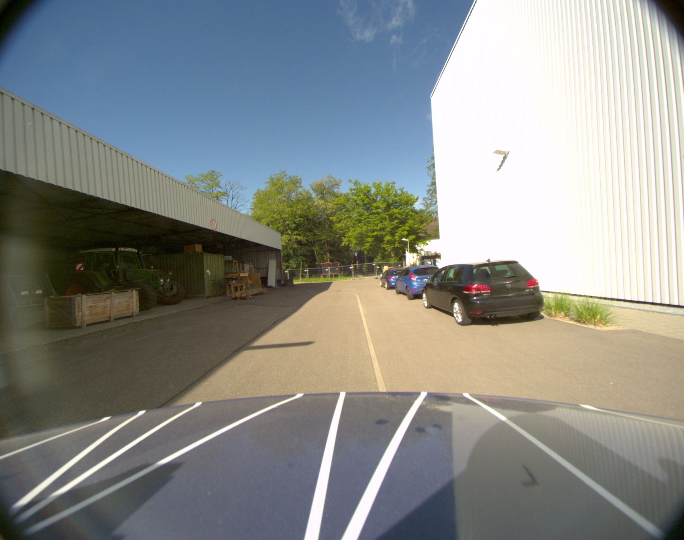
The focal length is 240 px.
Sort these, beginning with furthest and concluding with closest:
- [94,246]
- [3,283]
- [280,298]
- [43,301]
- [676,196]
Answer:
[94,246], [280,298], [43,301], [3,283], [676,196]

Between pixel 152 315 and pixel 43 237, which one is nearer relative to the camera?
pixel 152 315

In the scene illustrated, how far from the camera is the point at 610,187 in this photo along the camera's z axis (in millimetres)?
6374

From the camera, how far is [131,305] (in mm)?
8713

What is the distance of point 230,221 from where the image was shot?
14.8 meters

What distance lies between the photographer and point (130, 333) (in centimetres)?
706

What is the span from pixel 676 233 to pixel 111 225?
23.1 metres

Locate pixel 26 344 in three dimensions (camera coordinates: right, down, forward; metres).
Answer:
(-8.10, 1.84, 6.13)

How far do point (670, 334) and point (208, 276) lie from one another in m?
18.3

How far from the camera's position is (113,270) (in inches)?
411

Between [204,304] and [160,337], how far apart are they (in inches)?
290

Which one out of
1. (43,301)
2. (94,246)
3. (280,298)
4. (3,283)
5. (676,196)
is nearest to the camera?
(676,196)

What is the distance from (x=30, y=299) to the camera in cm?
807

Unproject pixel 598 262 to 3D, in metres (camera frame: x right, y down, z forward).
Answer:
(7.25, -0.29, 6.82)

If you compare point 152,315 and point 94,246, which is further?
point 94,246

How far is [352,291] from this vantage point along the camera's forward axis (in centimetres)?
1798

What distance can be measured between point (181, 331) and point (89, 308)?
3092 millimetres

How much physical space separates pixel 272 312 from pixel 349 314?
314cm

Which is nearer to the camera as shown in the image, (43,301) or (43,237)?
(43,301)

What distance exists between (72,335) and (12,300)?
2.91m

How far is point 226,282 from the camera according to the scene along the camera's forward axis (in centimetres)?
1587

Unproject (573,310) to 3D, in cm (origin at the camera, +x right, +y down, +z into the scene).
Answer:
(482, 80, 502)

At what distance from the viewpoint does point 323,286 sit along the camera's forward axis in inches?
954
